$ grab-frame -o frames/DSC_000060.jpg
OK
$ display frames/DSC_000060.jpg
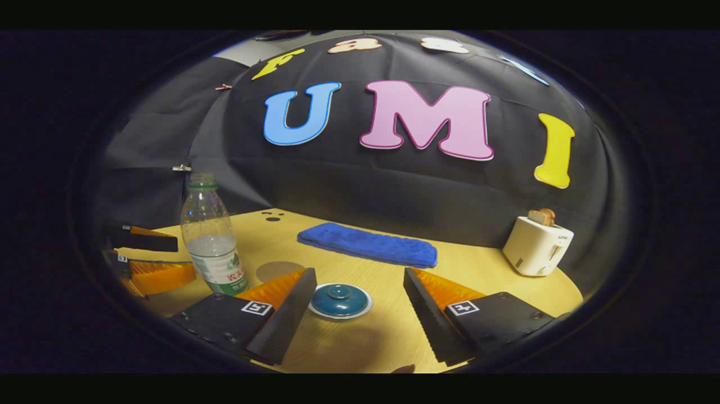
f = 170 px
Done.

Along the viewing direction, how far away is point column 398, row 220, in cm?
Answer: 51.6
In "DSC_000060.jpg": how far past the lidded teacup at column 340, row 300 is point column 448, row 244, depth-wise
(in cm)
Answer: 30.5
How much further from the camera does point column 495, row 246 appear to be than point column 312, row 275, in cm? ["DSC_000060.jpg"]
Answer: 30.2
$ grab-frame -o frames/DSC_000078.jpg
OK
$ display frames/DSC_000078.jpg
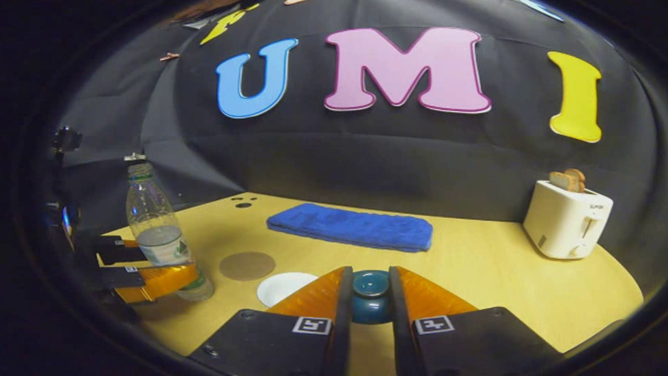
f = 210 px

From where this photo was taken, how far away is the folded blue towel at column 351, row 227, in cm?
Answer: 42.0
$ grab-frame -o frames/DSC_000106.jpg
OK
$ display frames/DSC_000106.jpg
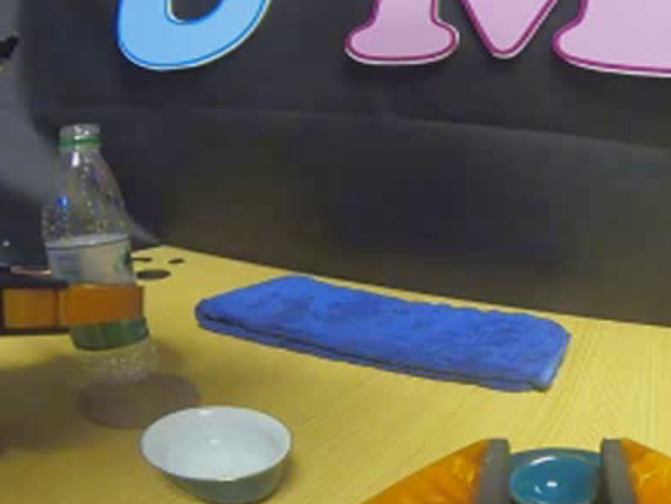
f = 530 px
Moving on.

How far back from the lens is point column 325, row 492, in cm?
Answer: 26.0
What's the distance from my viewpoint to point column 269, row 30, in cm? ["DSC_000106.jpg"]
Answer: 57.1
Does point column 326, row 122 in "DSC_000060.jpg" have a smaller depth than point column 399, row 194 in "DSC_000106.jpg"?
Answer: yes
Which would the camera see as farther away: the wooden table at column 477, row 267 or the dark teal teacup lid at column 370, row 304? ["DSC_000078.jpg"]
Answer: wooden table
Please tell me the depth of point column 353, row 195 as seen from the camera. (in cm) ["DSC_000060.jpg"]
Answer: 52.7
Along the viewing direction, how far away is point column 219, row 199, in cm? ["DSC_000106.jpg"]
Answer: 71.0
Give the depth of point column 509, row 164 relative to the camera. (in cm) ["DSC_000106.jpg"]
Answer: 48.7
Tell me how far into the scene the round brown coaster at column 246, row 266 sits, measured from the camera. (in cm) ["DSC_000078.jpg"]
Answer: 28.8
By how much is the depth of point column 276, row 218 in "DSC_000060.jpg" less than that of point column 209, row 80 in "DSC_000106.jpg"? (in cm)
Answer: 9.5
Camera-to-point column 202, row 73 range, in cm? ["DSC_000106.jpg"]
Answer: 64.6
